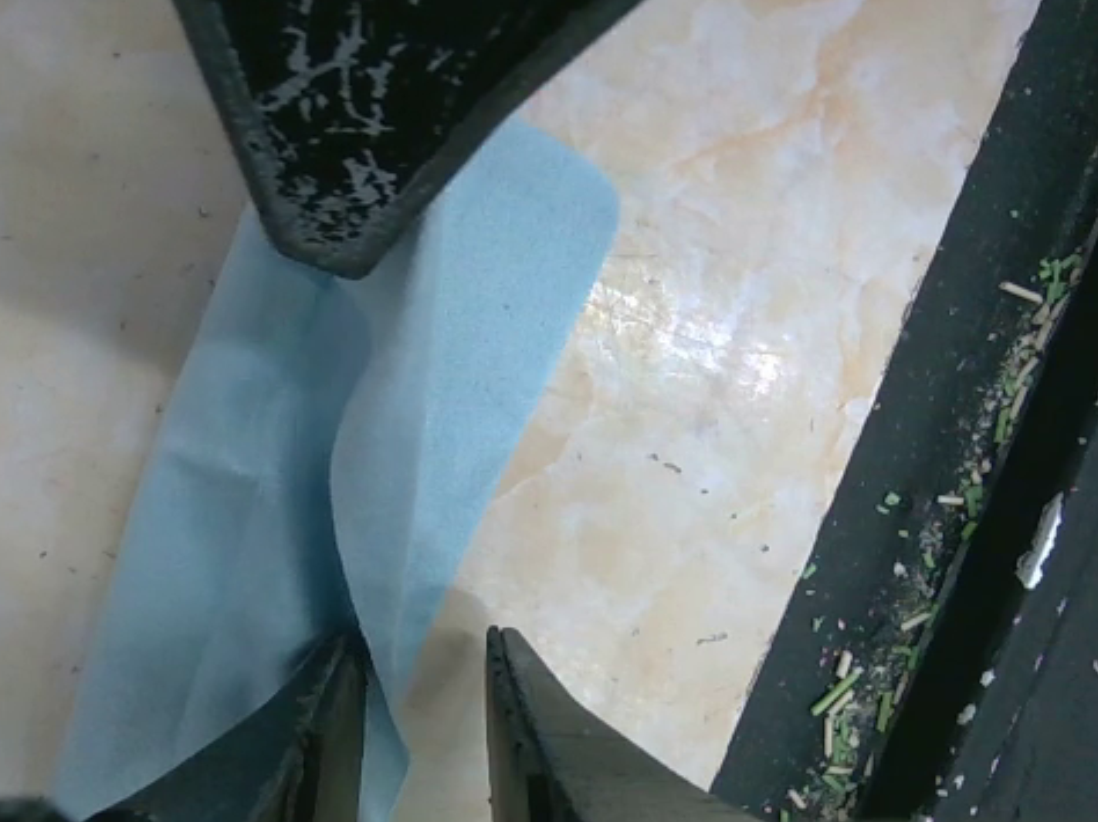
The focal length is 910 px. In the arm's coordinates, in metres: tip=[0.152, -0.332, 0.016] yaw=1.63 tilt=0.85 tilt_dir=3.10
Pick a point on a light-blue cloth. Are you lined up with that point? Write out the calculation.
Light-blue cloth: at (343, 424)
Where the gripper would land, going straight down: (423, 648)
Gap right in the picture: about -0.013 m
Gap up in the picture: about 0.038 m
Picture right, in the arm's axes = (cos(yaw), sin(yaw)) = (cos(1.63), sin(1.63)) = (-0.059, 0.998)
Picture up, in the arm's axes = (-sin(yaw), cos(yaw)) = (-0.998, -0.059)
Move = gap right * picture right + gap up * picture up = -0.013 * (-0.059, 0.998) + 0.038 * (-0.998, -0.059) = (-0.037, -0.015) m
Target = tip + move = (0.152, -0.332) + (-0.037, -0.015) = (0.115, -0.347) m
Length of the move = sqrt((-0.037)^2 + (-0.015)^2) = 0.040 m
Lined up (within 0.02 m)? 0.040 >= 0.02, so no
